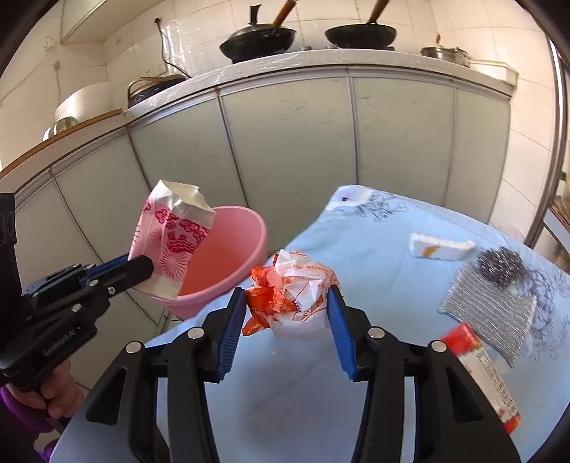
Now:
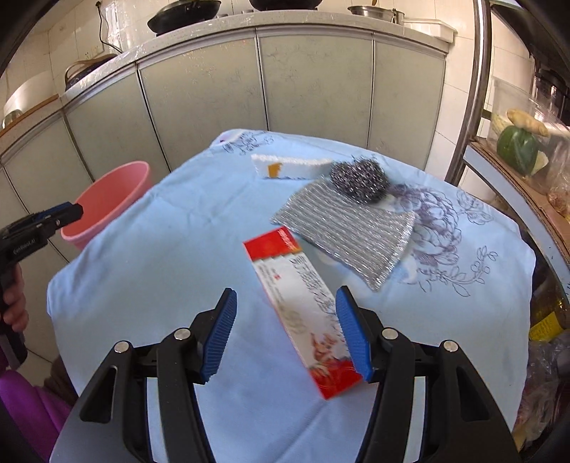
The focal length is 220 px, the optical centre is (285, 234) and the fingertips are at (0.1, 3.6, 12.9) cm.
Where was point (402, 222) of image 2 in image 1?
[529, 306]
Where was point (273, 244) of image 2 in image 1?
[461, 341]
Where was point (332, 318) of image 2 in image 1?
[503, 395]
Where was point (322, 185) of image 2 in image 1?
[470, 270]
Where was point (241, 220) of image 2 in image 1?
[411, 307]
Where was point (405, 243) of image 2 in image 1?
[529, 324]
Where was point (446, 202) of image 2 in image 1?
[548, 281]
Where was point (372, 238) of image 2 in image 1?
[511, 323]
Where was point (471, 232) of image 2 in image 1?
[560, 304]
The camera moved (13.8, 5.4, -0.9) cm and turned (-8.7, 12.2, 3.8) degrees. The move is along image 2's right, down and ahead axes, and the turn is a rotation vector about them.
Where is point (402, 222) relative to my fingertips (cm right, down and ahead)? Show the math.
Match in image 1: (529, 306)
Lens distortion: too large to triangulate
Estimated depth: about 19.8 cm
Right of the camera: about 11.7 cm
Down from the camera: about -1.3 cm
Offset = (right, down, depth) - fingertips = (11.7, -1.3, 19.8) - (0.1, 3.6, 12.9) = (11.6, -4.9, 6.9) cm
Would the fingertips close on that exact spot? no
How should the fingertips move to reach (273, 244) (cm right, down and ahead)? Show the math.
Match in image 1: (461, 341)
Lens distortion: too large to triangulate
Estimated depth: about 17.8 cm
Right of the camera = (x - centre x) * depth / focal length = (273 - 285) * 17.8 / 220 = -1.0 cm
Down from the camera = (y - centre y) * depth / focal length = (244 - 234) * 17.8 / 220 = 0.8 cm
Offset = (right, down, depth) - fingertips = (-1.0, 0.8, 17.8) - (0.1, 3.6, 12.9) = (-1.1, -2.8, 4.9) cm
Would the fingertips close on that exact spot? no
